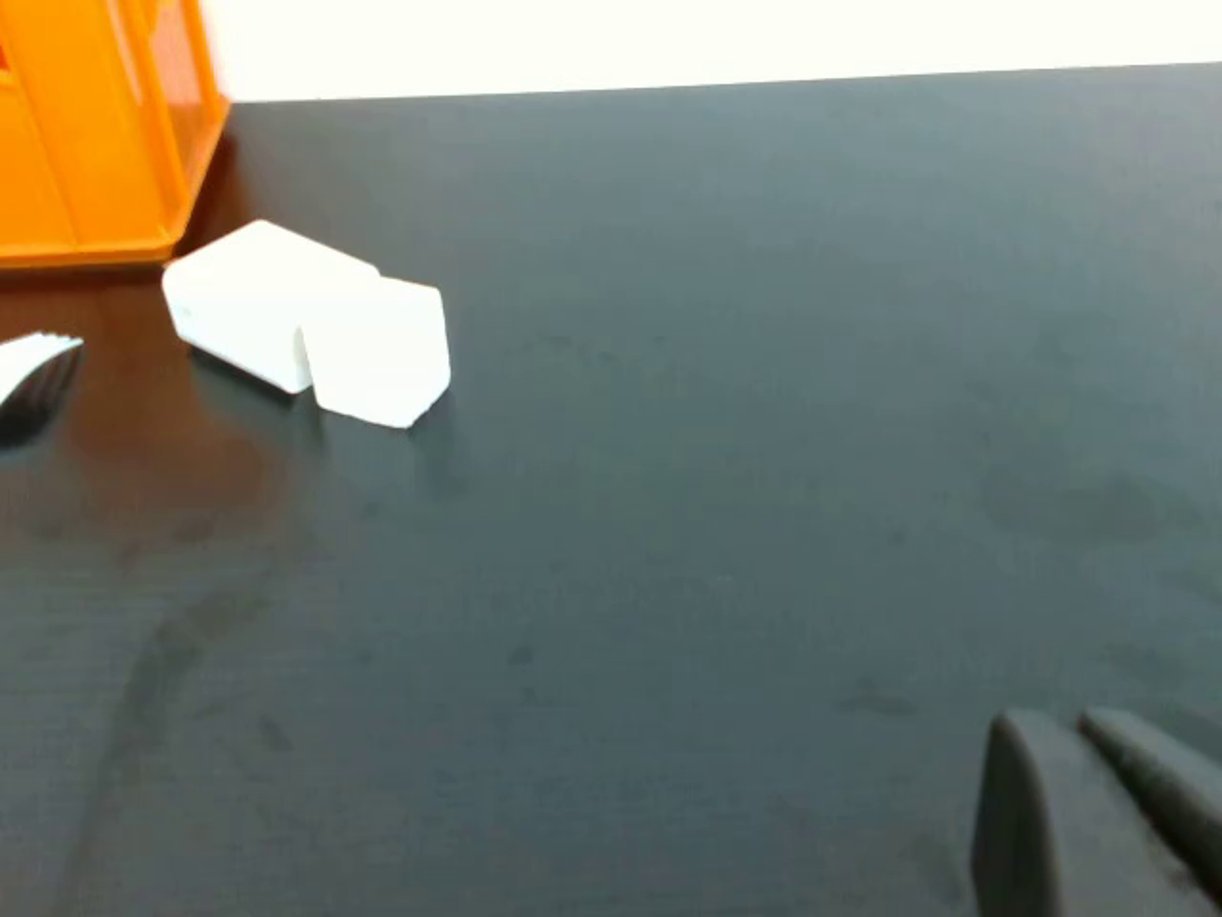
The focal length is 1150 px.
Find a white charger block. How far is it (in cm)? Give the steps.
Position in the image: (379, 352)
Opposite edges: (368, 283), (387, 425)
Size in pixels = √((387 − 368)² + (425 − 283)²) = 143 px
Real size ≈ 4.2 cm
Distance from the camera = focal length × real size / size in pixels = 1150 × 4.2 / 143 = 33.8 cm
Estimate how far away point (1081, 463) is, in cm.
33.4
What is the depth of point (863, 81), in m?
0.545
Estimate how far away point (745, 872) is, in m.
0.237
